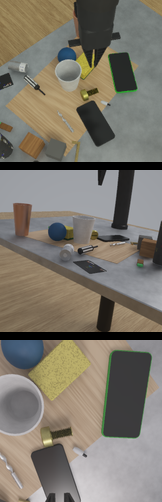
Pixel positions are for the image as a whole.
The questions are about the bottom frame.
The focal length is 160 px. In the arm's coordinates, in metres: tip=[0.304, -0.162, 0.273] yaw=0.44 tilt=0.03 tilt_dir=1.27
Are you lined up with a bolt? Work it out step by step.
Bolt: at (56, 434)
Spot straight below the gripper: (56, 438)
Offset right in the image ≈ 0.000 m
Offset up in the image ≈ 0.014 m
Image right, in the arm's axes = (cos(yaw), sin(yaw)) = (cos(0.44), sin(0.44)) = (0.905, 0.426)
Image up, in the arm's axes = (-sin(yaw), cos(yaw)) = (-0.426, 0.905)
Move = offset right × image right + offset up × image up = 0.000 × (0.905, 0.426) + 0.014 × (-0.426, 0.905) = (-0.006, 0.013) m
Goal = tip + move = (0.304, -0.162) + (-0.006, 0.013) = (0.298, -0.149) m
Length of the move = √((-0.006)² + 0.013²) = 0.014 m
Lined up (within 0.02 m)? 0.014 < 0.02, so yes
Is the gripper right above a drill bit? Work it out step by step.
Drill bit: at (11, 470)
Spot straight below the gripper: (56, 438)
Offset right in the image ≈ -0.094 m
Offset up in the image ≈ -0.061 m
Image right, in the arm's axes = (cos(yaw), sin(yaw)) = (cos(0.44), sin(0.44)) = (0.905, 0.426)
Image up, in the arm's axes = (-sin(yaw), cos(yaw)) = (-0.426, 0.905)
Move = offset right × image right + offset up × image up = -0.094 × (0.905, 0.426) + (-0.061) × (-0.426, 0.905) = (-0.059, -0.095) m
Goal = tip + move = (0.304, -0.162) + (-0.059, -0.095) = (0.245, -0.257) m
Length of the move = √((-0.059)² + (-0.095)²) = 0.112 m
Lined up (within 0.02 m)? 0.112 ≥ 0.02, so no
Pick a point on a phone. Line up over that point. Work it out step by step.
Phone: at (55, 474)
Spot straight below the gripper: (56, 438)
Offset right in the image ≈ -0.004 m
Offset up in the image ≈ -0.072 m
Image right, in the arm's axes = (cos(yaw), sin(yaw)) = (cos(0.44), sin(0.44)) = (0.905, 0.426)
Image up, in the arm's axes = (-sin(yaw), cos(yaw)) = (-0.426, 0.905)
Move = offset right × image right + offset up × image up = -0.004 × (0.905, 0.426) + (-0.072) × (-0.426, 0.905) = (0.027, -0.067) m
Goal = tip + move = (0.304, -0.162) + (0.027, -0.067) = (0.331, -0.229) m
Length of the move = √(0.027² + (-0.067)²) = 0.072 m
Lined up to begin with (within 0.02 m)? 0.072 ≥ 0.02, so no
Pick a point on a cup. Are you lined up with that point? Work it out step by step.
Cup: at (13, 404)
Spot straight below the gripper: (56, 438)
Offset right in the image ≈ -0.079 m
Offset up in the image ≈ 0.069 m
Image right, in the arm's axes = (cos(yaw), sin(yaw)) = (cos(0.44), sin(0.44)) = (0.905, 0.426)
Image up, in the arm's axes = (-sin(yaw), cos(yaw)) = (-0.426, 0.905)
Move = offset right × image right + offset up × image up = -0.079 × (0.905, 0.426) + 0.069 × (-0.426, 0.905) = (-0.101, 0.029) m
Goal = tip + move = (0.304, -0.162) + (-0.101, 0.029) = (0.203, -0.133) m
Length of the move = √((-0.101)² + 0.029²) = 0.105 m
Lined up (within 0.02 m)? 0.105 ≥ 0.02, so no
